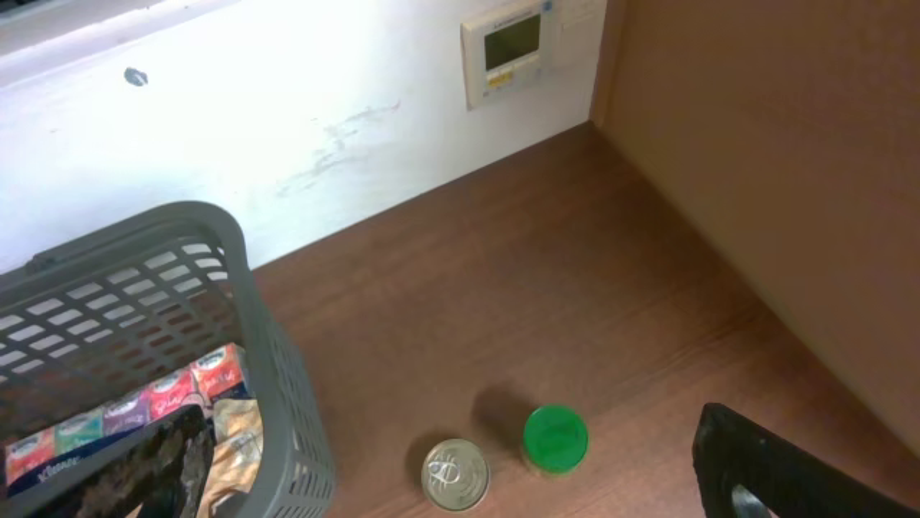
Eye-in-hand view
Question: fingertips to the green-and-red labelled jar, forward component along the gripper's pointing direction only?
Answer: About 29.2 centimeters

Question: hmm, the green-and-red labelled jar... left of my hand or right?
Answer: Right

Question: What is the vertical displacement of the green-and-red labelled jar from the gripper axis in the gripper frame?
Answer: Down by 29.0 centimeters

